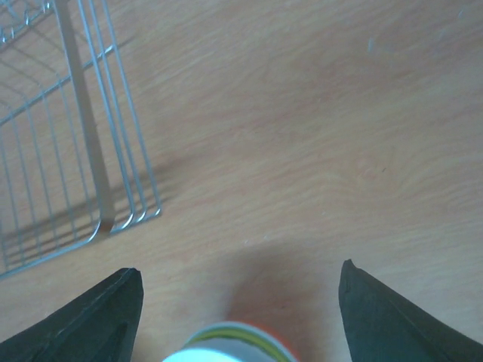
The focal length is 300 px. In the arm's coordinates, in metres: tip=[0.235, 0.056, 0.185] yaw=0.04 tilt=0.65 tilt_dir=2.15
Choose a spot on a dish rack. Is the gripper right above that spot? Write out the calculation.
Dish rack: pixel (78, 182)
Where the gripper would land: (316, 235)
Gap right in the picture ≈ -0.286 m
Gap up in the picture ≈ 0.053 m
Picture right, in the arm's axes = (cos(yaw), sin(yaw)) = (cos(0.04), sin(0.04)) = (0.999, 0.040)
Picture up, in the arm's axes = (-sin(yaw), cos(yaw)) = (-0.040, 0.999)
Move = gap right × picture right + gap up × picture up = -0.286 × (0.999, 0.040) + 0.053 × (-0.040, 0.999) = (-0.288, 0.042) m
New position = tip + move = (0.235, 0.056) + (-0.288, 0.042) = (-0.053, 0.098) m
Distance to move = √((-0.288)² + 0.042²) = 0.291 m
Lined up (within 0.02 m)? 0.291 ≥ 0.02, so no
